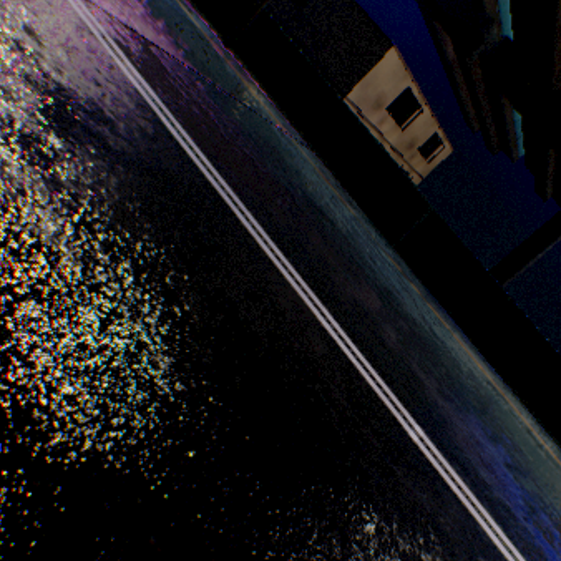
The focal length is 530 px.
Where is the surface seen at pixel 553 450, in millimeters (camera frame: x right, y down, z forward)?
(5767, 3597, 10052)

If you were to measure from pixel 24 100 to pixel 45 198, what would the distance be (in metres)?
1.15

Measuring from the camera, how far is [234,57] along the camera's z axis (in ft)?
49.6

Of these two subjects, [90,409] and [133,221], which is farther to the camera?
[133,221]

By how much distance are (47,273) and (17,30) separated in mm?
3108

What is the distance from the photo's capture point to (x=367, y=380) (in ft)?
16.9

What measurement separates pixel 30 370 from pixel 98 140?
2751 mm

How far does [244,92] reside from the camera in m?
12.3

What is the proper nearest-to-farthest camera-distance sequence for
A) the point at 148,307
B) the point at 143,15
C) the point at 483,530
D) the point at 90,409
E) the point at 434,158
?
the point at 90,409
the point at 148,307
the point at 483,530
the point at 143,15
the point at 434,158

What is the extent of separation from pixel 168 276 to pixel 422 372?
4.19 metres

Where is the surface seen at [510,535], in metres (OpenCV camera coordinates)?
(2.37, 2.64, 4.91)

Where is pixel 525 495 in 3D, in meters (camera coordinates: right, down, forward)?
(3.23, 2.85, 6.29)

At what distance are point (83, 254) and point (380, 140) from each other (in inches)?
1144

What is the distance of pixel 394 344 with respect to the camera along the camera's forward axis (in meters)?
6.82

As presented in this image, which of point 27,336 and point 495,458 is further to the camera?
point 495,458

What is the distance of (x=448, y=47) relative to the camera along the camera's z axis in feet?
215

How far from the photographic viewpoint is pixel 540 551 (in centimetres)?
518

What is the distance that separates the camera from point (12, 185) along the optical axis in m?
3.40

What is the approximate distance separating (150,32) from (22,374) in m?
8.02

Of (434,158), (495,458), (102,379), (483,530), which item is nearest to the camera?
(102,379)

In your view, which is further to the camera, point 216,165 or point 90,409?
point 216,165

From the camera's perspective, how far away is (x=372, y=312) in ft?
23.5

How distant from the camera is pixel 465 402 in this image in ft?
24.4
